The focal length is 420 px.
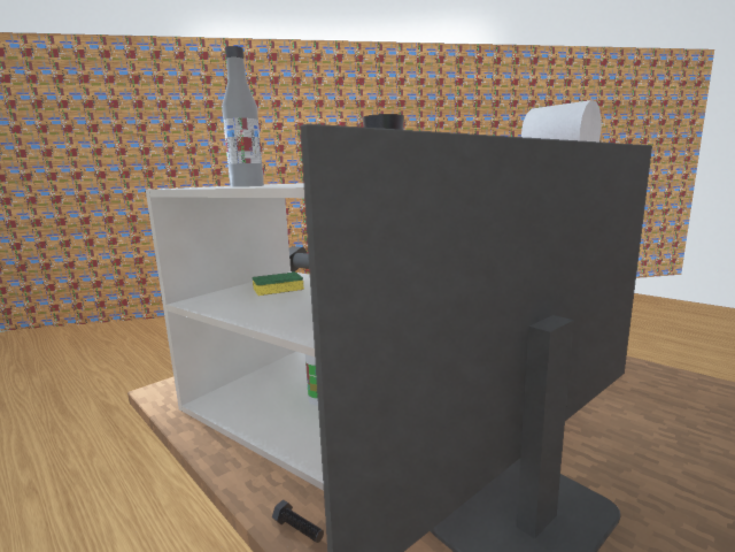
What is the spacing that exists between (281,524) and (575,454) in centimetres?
47.0

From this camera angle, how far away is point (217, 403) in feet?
2.761

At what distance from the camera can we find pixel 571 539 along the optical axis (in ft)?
1.665

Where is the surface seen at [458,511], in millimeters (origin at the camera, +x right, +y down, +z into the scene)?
(122, 314, 556)

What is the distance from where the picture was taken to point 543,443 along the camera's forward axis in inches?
18.98

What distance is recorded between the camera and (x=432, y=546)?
1.692ft

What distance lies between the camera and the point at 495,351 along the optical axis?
433 millimetres

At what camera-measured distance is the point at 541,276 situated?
470 mm

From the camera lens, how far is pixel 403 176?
12.22 inches

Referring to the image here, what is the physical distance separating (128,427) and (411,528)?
93.28 inches

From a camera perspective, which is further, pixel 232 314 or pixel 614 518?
pixel 232 314

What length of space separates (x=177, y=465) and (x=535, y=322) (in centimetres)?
199.6

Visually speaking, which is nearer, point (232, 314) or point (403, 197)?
point (403, 197)

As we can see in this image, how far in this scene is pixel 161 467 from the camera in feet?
6.317

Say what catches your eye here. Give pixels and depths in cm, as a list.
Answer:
- bolt (296, 521): 53.7 cm
- bottle (241, 124): 71.4 cm
- sponge (277, 283): 83.3 cm
- monitor (465, 330): 39.3 cm

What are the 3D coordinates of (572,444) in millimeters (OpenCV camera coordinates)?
(345, 283, 700)

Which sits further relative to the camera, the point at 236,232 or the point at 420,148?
the point at 236,232

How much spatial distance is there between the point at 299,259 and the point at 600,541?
0.999 meters
